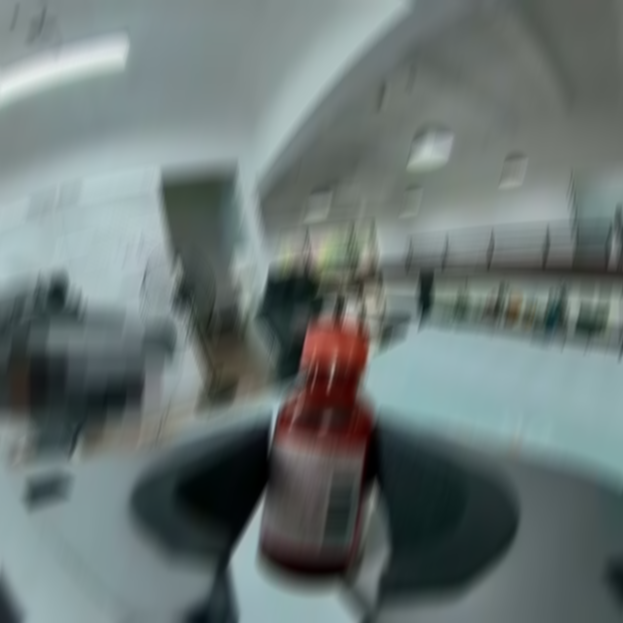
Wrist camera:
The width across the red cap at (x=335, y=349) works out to nineteen millimetres.
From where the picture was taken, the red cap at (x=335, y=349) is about one hundred two millimetres away.
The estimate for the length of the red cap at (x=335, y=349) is twenty-eight millimetres.
